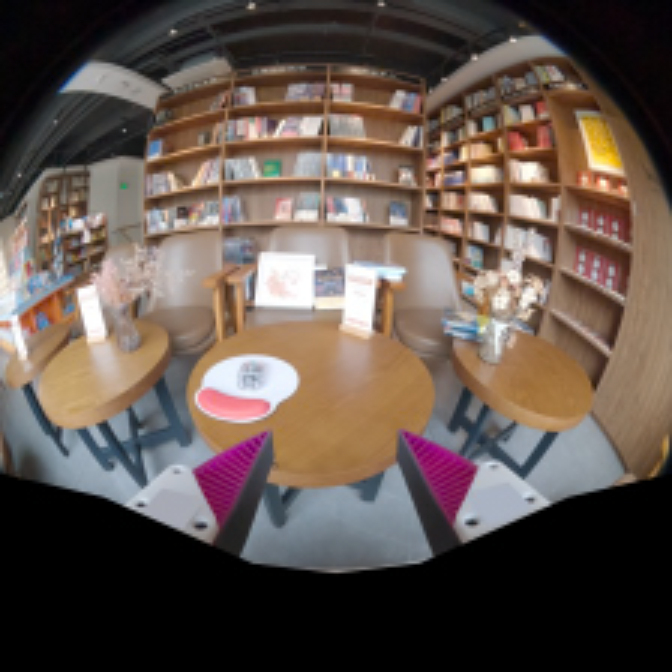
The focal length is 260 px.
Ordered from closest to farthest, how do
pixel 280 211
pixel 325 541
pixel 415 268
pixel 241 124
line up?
pixel 325 541
pixel 415 268
pixel 241 124
pixel 280 211

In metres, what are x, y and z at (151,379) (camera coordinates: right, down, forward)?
(-0.502, 0.121, 0.576)

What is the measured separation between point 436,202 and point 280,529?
184.72 inches

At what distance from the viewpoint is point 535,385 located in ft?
1.993

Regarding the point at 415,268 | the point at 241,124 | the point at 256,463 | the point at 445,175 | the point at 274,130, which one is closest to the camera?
the point at 256,463

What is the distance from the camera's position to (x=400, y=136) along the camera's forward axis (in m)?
1.939

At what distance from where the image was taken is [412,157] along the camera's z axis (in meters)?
2.036

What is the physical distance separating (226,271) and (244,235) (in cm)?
135.5

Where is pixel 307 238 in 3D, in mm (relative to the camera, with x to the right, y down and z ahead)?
(-157, -532, 1379)

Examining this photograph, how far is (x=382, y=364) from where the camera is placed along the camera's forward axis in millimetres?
699

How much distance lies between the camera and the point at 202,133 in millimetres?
1604

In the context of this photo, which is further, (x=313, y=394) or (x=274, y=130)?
(x=274, y=130)

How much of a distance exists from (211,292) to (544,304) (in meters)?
2.533

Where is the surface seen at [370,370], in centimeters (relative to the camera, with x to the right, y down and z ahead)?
(8.8, 9.1, 66.7)

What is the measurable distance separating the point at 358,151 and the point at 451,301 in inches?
66.32

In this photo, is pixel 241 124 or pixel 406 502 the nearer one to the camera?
pixel 406 502

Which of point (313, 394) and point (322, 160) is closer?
point (313, 394)

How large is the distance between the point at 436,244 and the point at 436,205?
3094mm

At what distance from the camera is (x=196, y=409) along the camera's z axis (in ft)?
1.593

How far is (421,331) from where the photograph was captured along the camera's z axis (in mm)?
1145

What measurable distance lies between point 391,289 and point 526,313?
0.624m

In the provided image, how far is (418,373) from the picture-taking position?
0.666 m

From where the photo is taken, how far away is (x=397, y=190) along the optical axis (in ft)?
7.285
